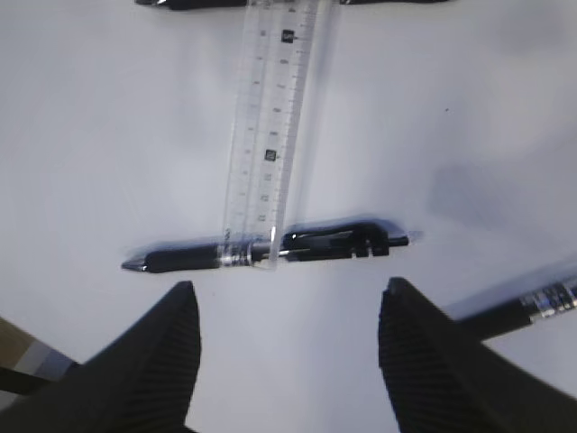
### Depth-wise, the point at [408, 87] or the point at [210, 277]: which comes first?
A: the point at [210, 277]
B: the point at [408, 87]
B

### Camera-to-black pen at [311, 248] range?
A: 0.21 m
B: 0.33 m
A

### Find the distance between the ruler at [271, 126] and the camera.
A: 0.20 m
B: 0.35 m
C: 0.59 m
A

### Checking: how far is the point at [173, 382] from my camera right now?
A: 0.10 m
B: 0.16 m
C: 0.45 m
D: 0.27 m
A

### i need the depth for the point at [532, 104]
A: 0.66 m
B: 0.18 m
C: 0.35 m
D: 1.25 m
B

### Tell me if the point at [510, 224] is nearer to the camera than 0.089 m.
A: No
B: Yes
A

